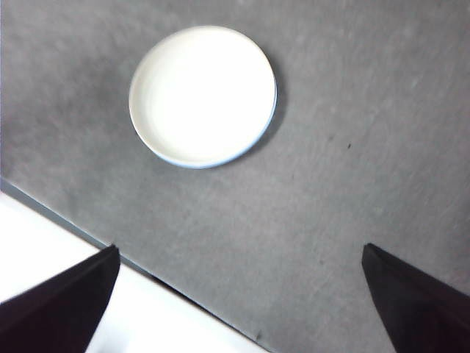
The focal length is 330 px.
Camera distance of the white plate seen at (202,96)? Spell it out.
four hundred seventy-eight millimetres
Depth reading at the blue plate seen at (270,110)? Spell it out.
four hundred thirty-one millimetres
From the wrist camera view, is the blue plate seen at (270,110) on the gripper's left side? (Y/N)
N
